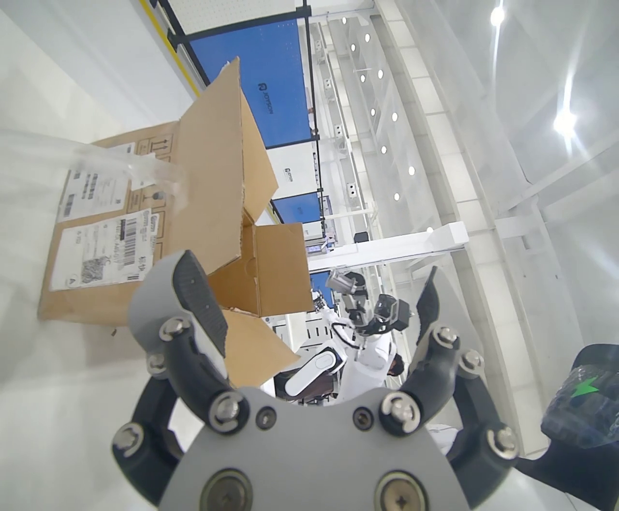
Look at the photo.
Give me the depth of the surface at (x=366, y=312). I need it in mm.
566
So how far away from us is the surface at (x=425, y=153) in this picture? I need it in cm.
522.5
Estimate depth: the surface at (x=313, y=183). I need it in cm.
407.8
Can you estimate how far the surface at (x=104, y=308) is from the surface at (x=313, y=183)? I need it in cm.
407.0
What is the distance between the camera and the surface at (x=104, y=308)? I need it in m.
0.232
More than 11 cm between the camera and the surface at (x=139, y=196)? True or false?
True.
